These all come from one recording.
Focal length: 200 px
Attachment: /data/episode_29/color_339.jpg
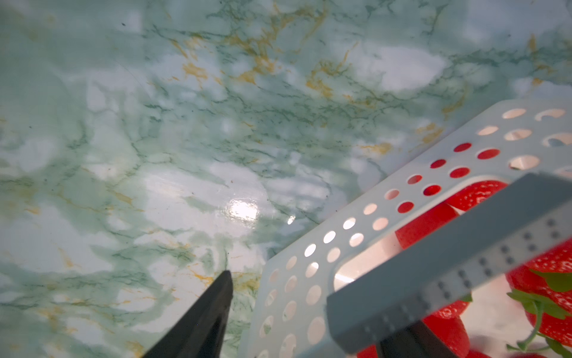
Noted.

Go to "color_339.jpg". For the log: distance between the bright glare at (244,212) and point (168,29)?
4.3 inches

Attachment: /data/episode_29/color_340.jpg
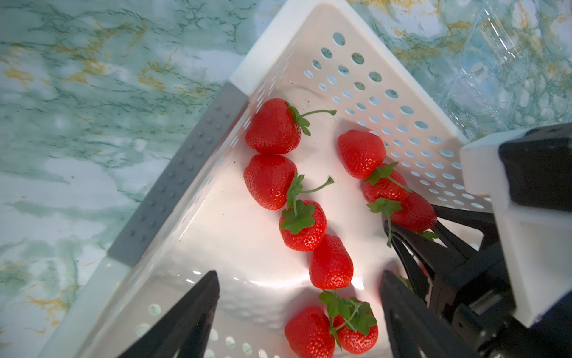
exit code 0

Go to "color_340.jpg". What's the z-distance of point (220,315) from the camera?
6.7 inches

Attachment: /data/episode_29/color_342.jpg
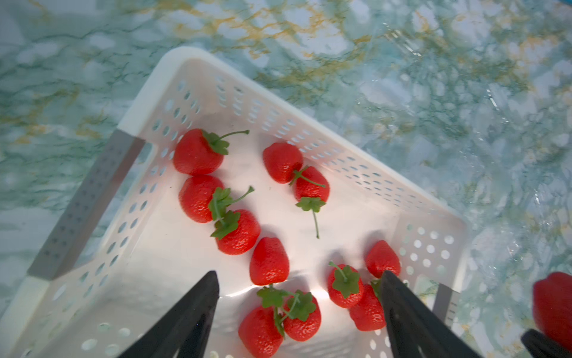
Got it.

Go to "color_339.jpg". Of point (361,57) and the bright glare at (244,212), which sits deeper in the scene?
The bright glare at (244,212)

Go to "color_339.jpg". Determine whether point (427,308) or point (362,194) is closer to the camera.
Point (427,308)

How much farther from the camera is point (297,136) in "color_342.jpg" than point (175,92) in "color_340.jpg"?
1.3 inches

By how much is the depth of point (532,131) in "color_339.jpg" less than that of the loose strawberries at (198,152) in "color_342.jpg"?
3.3 inches

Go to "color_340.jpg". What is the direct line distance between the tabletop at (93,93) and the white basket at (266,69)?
5.4 inches

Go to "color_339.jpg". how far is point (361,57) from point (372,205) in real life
3.3 inches

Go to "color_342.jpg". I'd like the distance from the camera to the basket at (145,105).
4.7 inches

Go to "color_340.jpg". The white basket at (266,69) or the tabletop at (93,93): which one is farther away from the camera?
The tabletop

